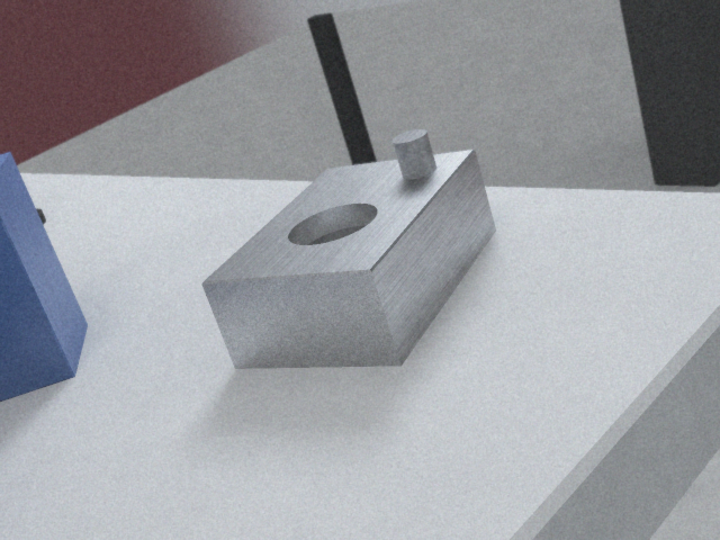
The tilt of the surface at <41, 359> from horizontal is 90 deg.
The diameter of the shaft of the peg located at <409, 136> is 0.010 m.
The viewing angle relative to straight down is 67 deg.
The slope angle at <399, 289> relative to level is 90 deg.
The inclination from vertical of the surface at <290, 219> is 90 deg.
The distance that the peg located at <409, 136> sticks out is 0.011 m.
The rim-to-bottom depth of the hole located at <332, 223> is 0.007 m.
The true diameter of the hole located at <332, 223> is 0.024 m.
